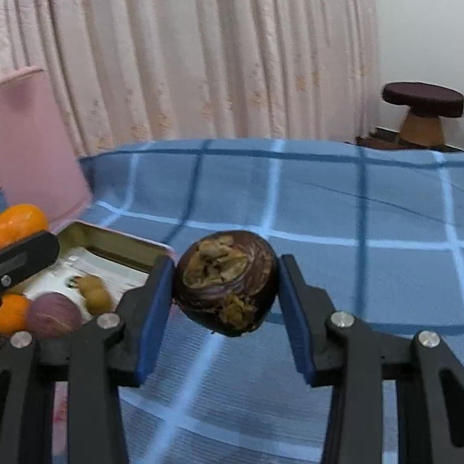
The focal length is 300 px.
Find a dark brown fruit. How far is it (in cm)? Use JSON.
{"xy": [225, 284], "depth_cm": 10.0}
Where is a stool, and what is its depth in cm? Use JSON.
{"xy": [426, 101], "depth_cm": 151.4}
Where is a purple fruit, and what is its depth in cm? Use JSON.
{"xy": [53, 315], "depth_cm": 18.8}
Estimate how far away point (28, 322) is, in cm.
17.9
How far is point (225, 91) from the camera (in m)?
1.32
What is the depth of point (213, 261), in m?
0.11
